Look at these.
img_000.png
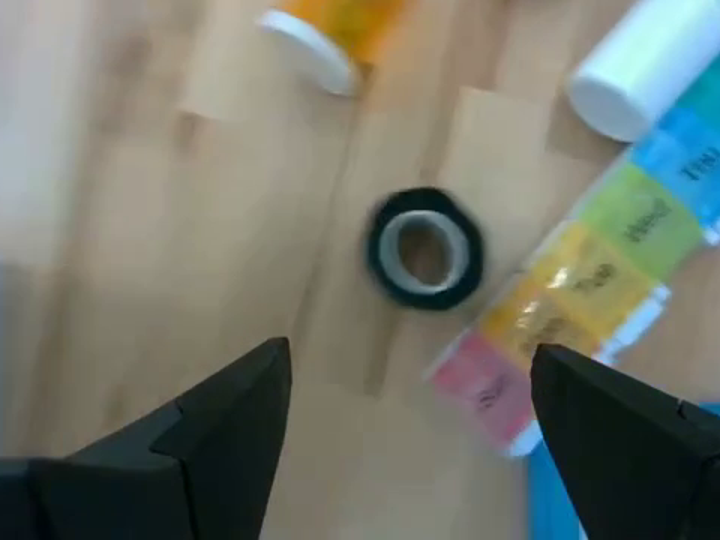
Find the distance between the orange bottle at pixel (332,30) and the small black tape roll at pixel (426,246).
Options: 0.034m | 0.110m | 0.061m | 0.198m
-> 0.110m
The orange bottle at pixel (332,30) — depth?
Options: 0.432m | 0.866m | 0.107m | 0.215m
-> 0.215m
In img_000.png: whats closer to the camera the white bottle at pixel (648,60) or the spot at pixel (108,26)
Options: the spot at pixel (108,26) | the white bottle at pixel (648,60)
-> the white bottle at pixel (648,60)
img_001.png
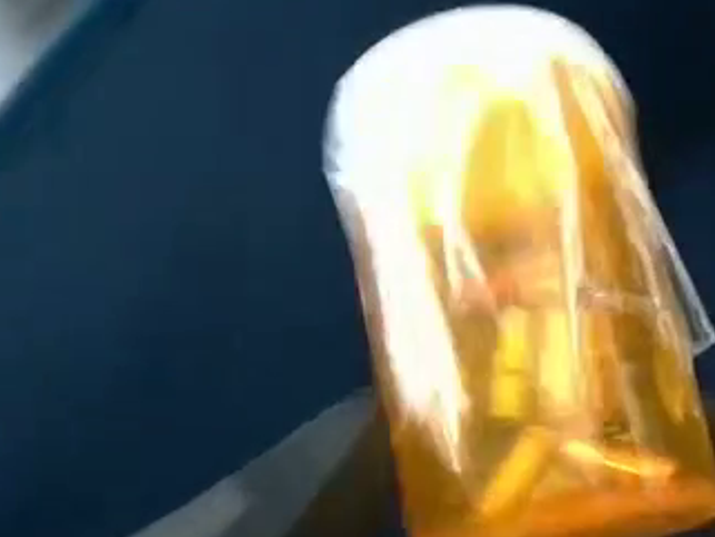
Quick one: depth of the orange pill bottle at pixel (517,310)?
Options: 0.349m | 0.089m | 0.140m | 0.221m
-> 0.089m
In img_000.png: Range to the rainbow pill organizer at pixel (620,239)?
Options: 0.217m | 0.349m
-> 0.217m
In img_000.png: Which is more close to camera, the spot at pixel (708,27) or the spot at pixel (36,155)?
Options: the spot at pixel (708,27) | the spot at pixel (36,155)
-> the spot at pixel (708,27)
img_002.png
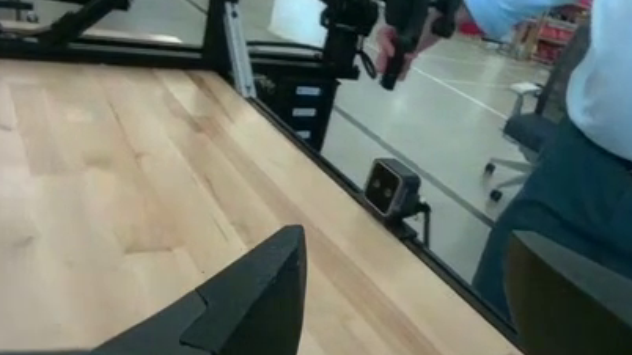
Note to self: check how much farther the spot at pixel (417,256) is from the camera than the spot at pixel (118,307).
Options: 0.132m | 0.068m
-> 0.132m
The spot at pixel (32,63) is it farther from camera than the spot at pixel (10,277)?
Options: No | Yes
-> Yes
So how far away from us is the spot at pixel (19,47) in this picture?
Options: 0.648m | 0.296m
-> 0.648m
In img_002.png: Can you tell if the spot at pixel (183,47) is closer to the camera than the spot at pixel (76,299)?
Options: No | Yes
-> No
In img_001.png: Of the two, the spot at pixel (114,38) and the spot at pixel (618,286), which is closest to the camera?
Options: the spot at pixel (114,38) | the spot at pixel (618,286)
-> the spot at pixel (618,286)
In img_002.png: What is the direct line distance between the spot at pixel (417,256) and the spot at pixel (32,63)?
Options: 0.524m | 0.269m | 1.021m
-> 0.524m
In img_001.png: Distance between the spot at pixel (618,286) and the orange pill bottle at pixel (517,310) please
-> 0.013m
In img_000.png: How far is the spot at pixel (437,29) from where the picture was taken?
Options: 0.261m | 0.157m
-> 0.261m
